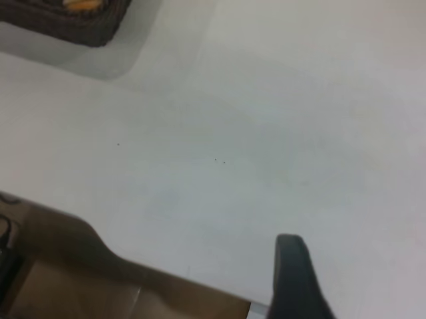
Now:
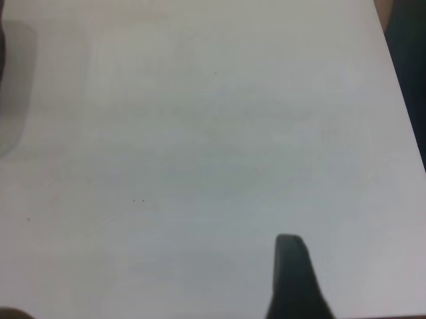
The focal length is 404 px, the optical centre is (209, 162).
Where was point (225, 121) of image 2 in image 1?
[328, 109]
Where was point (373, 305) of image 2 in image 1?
out of view
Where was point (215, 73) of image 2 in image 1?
[334, 57]
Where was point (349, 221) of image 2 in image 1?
[425, 251]
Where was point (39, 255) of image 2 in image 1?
[117, 179]
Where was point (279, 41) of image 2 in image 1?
[412, 43]
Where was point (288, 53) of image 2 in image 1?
[417, 58]
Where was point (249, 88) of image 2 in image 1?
[364, 83]
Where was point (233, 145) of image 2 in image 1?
[328, 135]
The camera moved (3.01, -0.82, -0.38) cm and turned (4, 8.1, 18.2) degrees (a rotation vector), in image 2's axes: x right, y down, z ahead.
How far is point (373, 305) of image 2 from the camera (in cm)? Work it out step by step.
Match in image 1: out of view, so can't triangulate
Depth by eye ≈ 40.7 cm
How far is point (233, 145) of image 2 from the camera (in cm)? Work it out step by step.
Match in image 1: (328, 135)
Lens distortion: small
Corrected for the turn = (328, 135) rotated by (-4, -8.1, -18.2) degrees = (259, 137)
Disparity in x = 259 - 233 = 26 px
Pixels from centre = 259 - 209 = 50 px
Depth = (focal length × move right - pixels from centre × move ahead) / disparity = (404 × 3.01 - 50 × (-0.38)) / 26 = (1216.04 - (-19)) / 26 = 1235.04 / 26 = 47.5 cm
